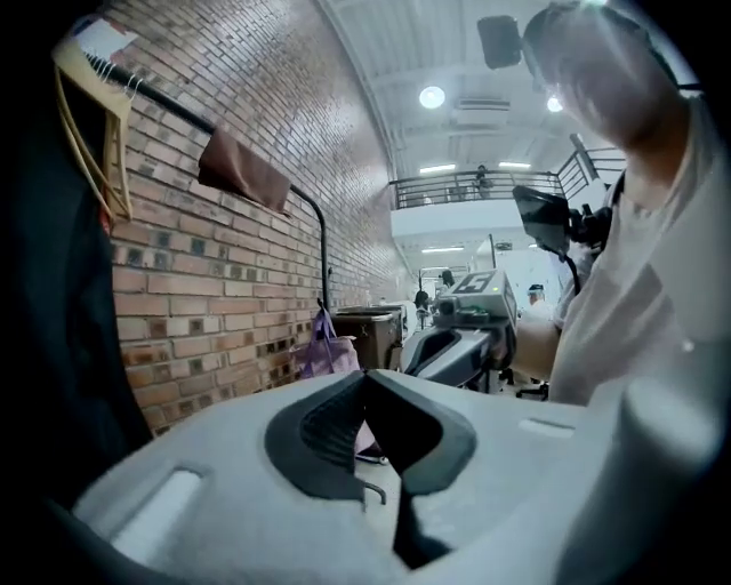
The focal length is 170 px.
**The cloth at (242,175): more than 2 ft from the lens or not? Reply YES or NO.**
NO

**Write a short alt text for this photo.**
A fisheye view past a pale gripper shows a clothes rack by a brick wall and a person in a light shirt holding a similar device.

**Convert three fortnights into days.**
Three fortnights is 42 days.

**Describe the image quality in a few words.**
Hazy and soft, with dark fisheye corners

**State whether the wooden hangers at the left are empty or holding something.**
At least one wooden hanger appears to have a dark garment hanging by it.

